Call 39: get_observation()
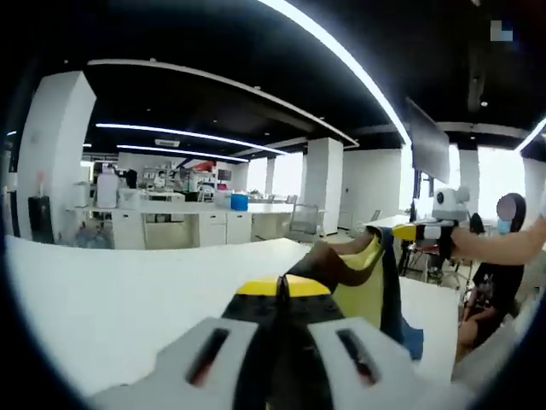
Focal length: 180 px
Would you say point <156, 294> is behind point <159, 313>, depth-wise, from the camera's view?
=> yes
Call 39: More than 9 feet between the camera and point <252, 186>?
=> yes
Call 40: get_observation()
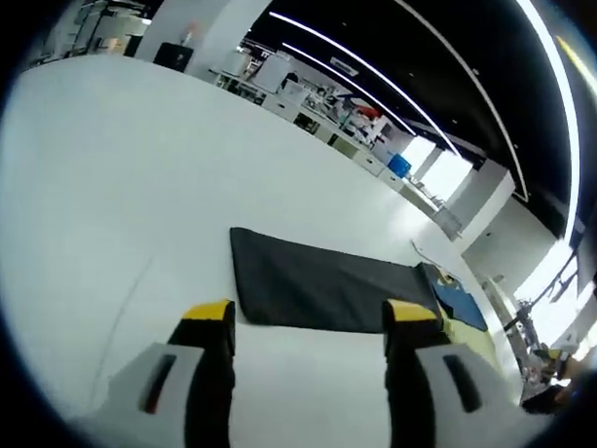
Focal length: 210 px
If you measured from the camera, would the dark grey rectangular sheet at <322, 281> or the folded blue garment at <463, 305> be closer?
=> the dark grey rectangular sheet
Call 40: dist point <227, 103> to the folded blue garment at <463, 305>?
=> 3 feet
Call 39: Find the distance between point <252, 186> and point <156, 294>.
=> 18 feet
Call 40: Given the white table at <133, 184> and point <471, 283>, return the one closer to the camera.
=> the white table at <133, 184>
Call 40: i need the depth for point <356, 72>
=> 16 feet
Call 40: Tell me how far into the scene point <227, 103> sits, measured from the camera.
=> 2 feet
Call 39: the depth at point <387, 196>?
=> 14 feet
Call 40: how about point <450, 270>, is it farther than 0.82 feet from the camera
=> yes
